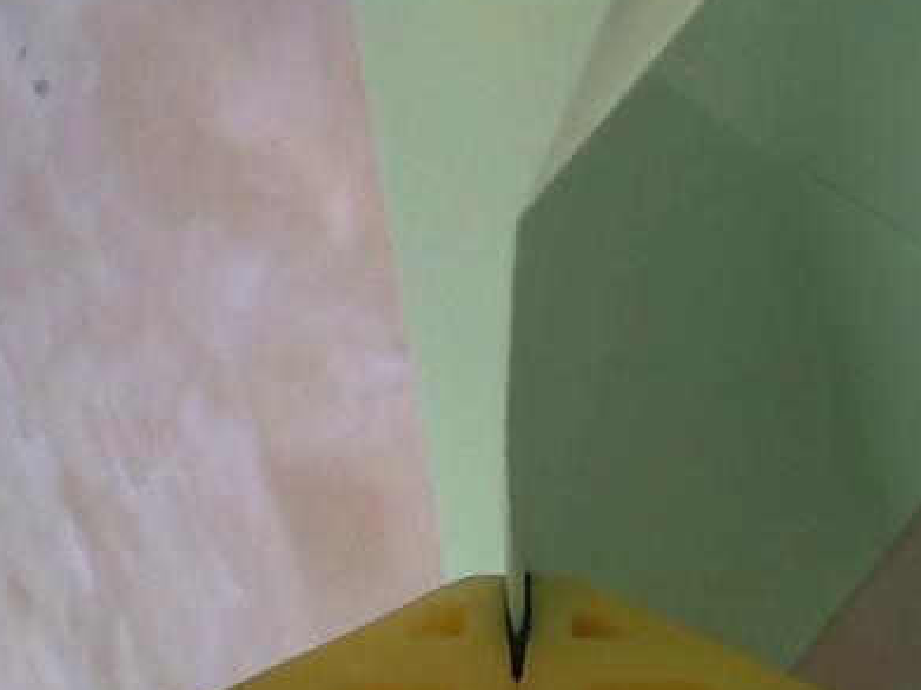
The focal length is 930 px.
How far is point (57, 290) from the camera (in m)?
0.174
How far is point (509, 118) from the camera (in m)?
0.115
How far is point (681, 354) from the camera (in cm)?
10.2
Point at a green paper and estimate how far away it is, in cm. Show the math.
Position in the image: (747, 373)
Edges: (517, 276), (905, 522)
Size in pixels = sqrt((905 - 517)^2 + (522 - 276)^2) = 459 px
Actual size ≈ 5.1 cm
Depth = focal length * actual size / size in pixels = 930 * 5.1 / 459 = 10.3 cm
